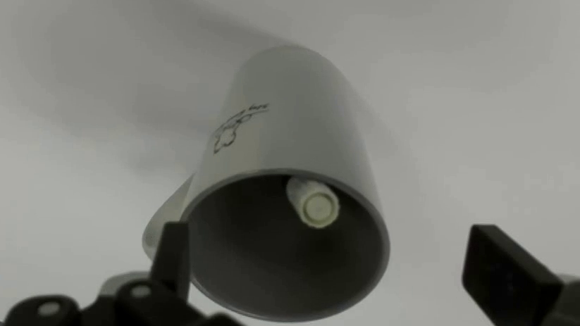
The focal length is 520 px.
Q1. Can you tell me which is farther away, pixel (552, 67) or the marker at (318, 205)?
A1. pixel (552, 67)

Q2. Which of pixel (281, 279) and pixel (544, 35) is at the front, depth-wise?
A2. pixel (281, 279)

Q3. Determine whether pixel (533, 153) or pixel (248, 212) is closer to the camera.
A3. pixel (248, 212)

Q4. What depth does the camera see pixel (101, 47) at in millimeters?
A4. 291

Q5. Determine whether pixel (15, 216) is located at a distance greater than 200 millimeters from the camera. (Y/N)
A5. Y.

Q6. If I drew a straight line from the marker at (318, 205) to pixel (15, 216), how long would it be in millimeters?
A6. 291

